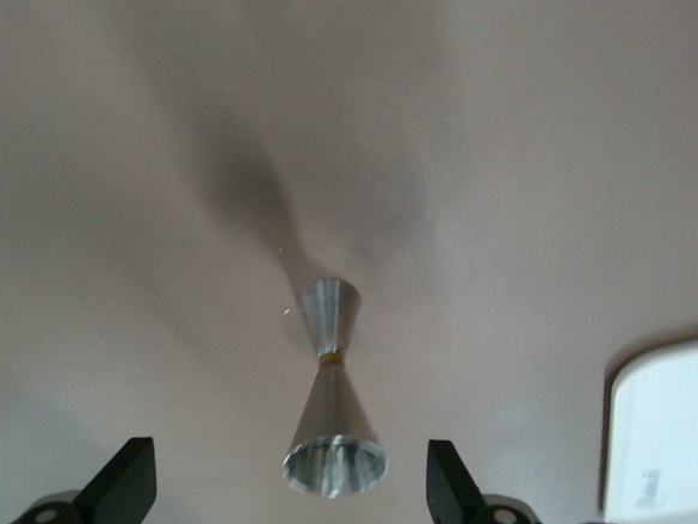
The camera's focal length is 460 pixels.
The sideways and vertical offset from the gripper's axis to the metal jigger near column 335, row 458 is 0.7 inches right and 0.9 inches down.
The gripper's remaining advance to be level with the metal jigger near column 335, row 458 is 2.2 inches.
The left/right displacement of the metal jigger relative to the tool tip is 0.7 inches right.
